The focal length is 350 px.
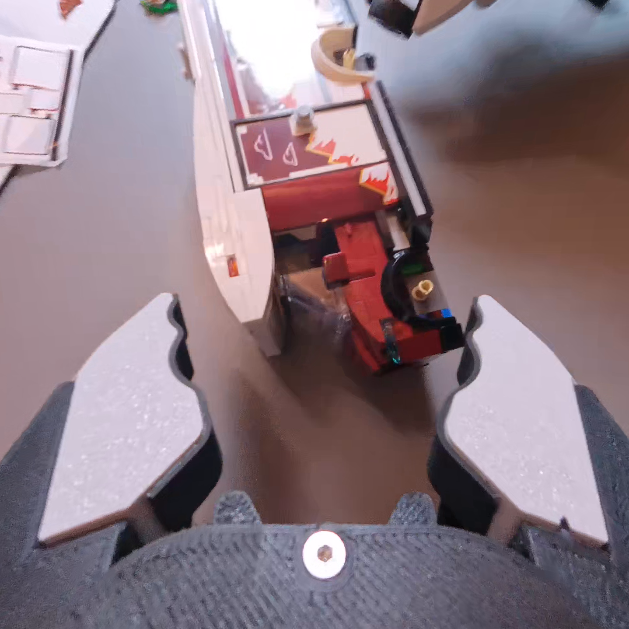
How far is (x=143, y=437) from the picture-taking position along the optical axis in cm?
7.2

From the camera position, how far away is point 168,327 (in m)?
0.104

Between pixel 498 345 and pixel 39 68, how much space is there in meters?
0.318

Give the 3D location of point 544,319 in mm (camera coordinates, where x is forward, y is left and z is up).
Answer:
(177, -118, -3)

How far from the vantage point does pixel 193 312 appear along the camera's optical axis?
18.6 centimetres

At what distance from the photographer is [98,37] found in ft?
0.838

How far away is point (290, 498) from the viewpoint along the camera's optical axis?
0.155 meters

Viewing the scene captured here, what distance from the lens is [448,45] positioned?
0.805 ft

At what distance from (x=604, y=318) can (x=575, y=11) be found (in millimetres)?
243

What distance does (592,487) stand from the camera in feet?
0.200

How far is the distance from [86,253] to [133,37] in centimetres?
17.3

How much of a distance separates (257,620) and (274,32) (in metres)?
0.191

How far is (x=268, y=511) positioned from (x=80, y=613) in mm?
119

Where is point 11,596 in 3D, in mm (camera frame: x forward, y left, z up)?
(50, 42, -39)

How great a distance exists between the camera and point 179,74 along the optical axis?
0.242 m

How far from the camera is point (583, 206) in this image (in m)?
0.199

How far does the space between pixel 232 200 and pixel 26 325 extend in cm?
14.0

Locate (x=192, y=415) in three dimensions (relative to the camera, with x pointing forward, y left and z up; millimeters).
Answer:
(76, 26, -22)
